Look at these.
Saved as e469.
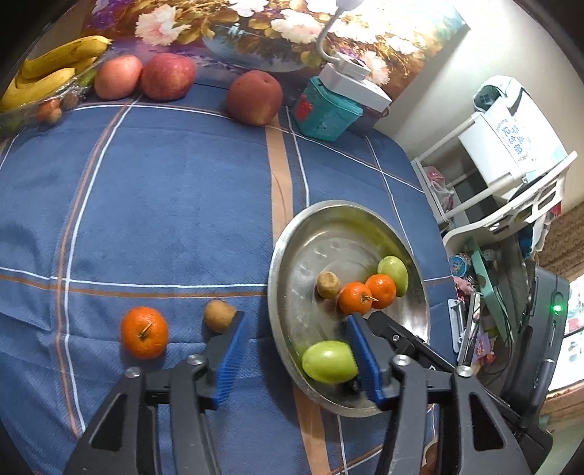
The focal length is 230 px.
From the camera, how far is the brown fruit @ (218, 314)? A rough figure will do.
150 mm
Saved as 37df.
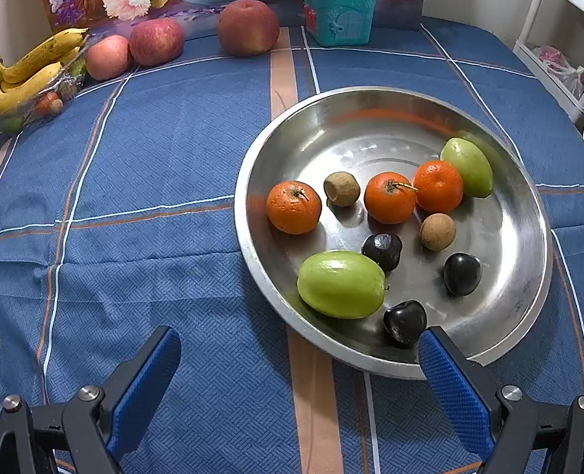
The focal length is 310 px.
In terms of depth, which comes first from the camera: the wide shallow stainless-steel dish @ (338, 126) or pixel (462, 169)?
pixel (462, 169)
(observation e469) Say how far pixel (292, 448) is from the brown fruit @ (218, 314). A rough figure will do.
143 mm
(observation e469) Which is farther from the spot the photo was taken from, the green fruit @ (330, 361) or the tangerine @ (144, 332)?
the green fruit
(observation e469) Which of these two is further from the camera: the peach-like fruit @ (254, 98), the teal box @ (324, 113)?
the teal box
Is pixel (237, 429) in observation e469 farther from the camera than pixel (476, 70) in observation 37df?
no
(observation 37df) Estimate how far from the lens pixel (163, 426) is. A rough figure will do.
151 mm
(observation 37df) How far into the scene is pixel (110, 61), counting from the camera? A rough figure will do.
310 mm
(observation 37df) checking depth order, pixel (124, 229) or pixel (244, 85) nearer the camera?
pixel (124, 229)
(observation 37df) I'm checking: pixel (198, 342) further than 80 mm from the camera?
yes
